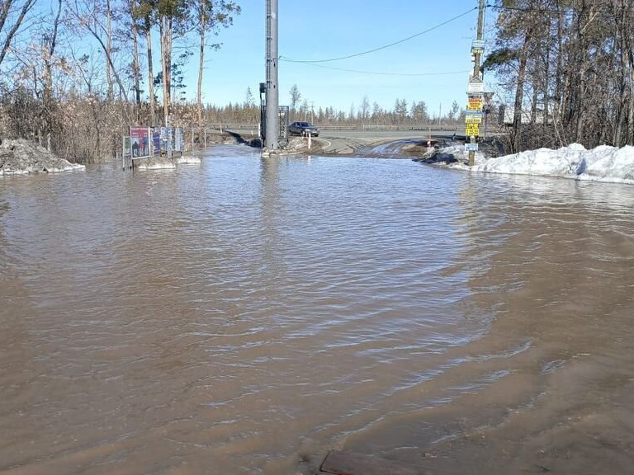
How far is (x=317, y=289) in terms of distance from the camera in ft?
19.3

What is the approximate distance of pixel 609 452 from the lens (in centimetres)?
303

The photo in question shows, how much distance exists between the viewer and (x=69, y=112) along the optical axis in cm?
2769

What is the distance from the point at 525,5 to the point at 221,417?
30326mm

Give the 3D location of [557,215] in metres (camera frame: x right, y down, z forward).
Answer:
(5.07, -0.46, 11.46)

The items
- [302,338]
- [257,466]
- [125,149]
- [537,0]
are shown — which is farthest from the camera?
[537,0]

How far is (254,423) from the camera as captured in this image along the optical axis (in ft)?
10.5

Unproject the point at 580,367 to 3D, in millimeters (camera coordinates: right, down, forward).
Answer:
(1993, 987, 4123)

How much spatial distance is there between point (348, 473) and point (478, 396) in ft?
4.50

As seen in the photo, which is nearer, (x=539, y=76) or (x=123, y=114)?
(x=539, y=76)

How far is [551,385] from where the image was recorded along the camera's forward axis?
382cm

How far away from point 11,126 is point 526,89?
2722cm

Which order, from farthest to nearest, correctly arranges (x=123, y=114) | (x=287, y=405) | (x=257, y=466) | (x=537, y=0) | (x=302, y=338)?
(x=123, y=114), (x=537, y=0), (x=302, y=338), (x=287, y=405), (x=257, y=466)

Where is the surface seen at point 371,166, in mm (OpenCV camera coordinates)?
(2803, -3755, 27743)

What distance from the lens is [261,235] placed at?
8.81 m

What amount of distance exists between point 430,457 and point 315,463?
632 mm

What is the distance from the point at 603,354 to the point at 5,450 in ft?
14.2

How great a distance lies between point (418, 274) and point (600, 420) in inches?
132

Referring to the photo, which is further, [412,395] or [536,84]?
[536,84]

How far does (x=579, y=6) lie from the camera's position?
2513 centimetres

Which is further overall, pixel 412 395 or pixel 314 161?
pixel 314 161

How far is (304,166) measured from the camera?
88.9ft

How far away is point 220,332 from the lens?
15.2 feet
